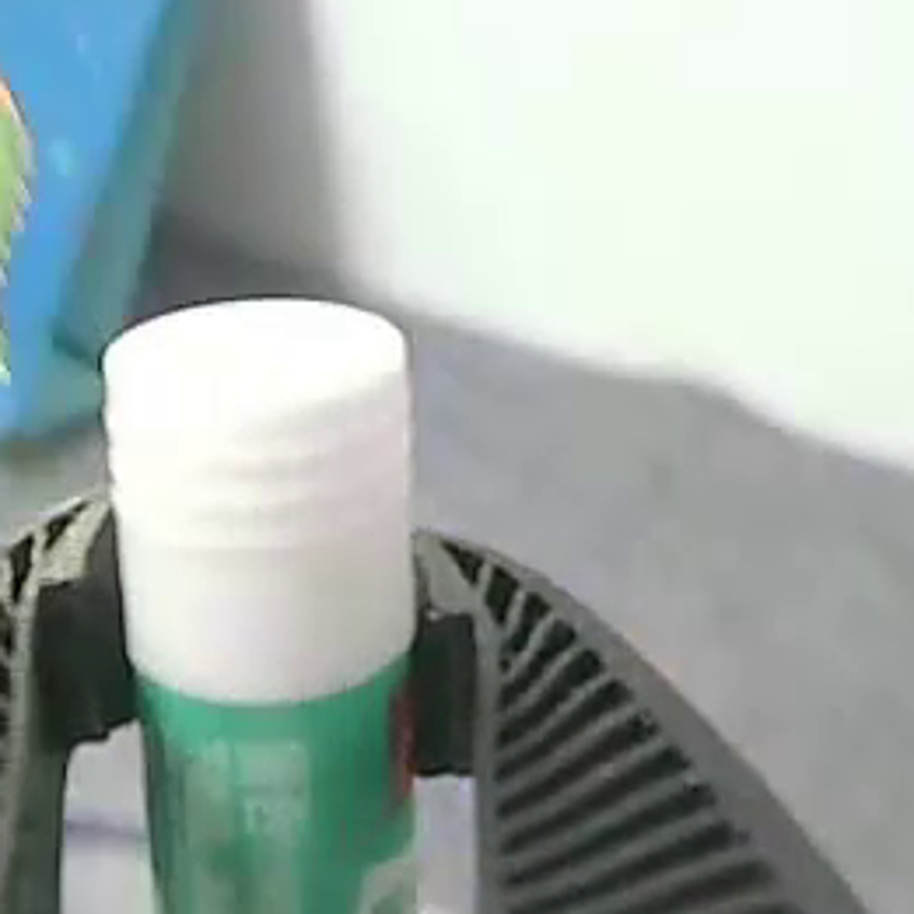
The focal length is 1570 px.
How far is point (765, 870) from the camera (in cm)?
8.7
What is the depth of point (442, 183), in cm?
60.8
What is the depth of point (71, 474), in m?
0.573
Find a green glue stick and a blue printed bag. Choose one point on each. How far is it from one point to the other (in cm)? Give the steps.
Green glue stick: at (264, 712), depth ≈ 11.2 cm
Blue printed bag: at (1, 85), depth ≈ 60.7 cm
Gap in the image plane ≈ 17.0 cm
Depth gap = 60.7 - 11.2 = 49.5 cm
Straight-line distance = sqrt(gap in the image plane^2 + depth gap^2) = sqrt(17.0^2 + 49.5^2) = 52.3 cm
